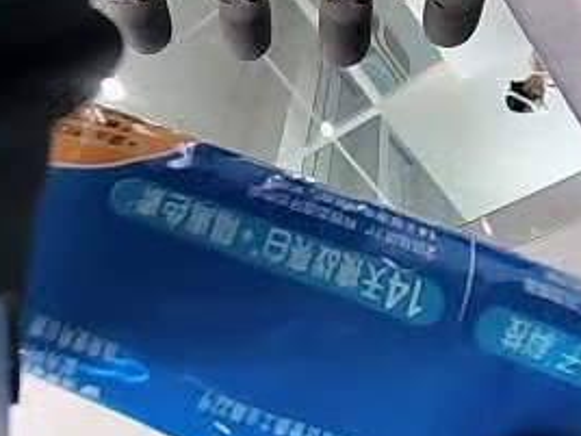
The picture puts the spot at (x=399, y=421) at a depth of 127 millimeters.
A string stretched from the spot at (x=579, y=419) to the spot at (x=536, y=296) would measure 24 millimeters.
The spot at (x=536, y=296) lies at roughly 134 millimeters from the camera.
